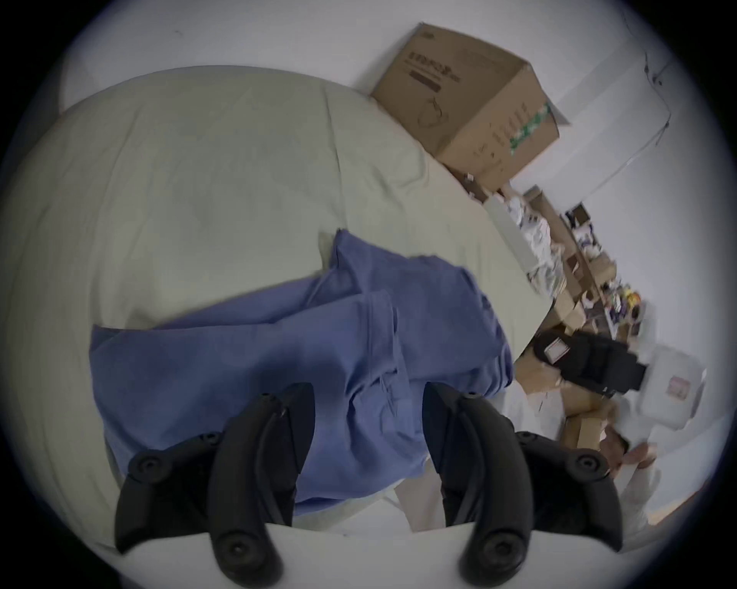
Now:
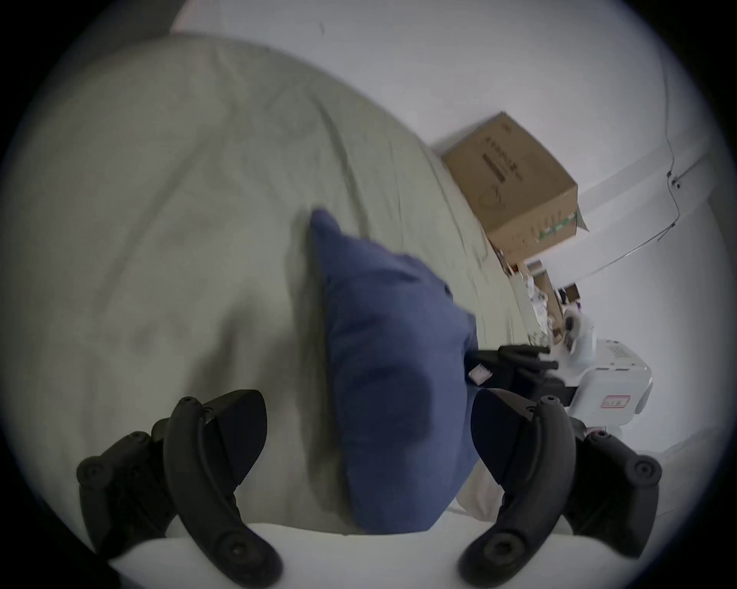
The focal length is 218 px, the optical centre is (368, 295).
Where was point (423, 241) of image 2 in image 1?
[197, 195]
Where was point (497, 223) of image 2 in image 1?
[444, 140]
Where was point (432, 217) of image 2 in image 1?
[258, 154]
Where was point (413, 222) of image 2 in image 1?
[196, 177]
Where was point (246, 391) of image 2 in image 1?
on the gripper
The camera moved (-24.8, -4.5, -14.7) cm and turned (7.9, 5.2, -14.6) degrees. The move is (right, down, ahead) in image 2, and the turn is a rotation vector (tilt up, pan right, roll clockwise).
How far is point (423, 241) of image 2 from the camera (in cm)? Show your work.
In image 1: (197, 195)
Lens distortion: too large to triangulate
Depth by eye ≈ 31.5 cm
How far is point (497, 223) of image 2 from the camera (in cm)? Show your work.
In image 1: (444, 140)
Lens distortion: too large to triangulate
Depth by eye ≈ 80.0 cm
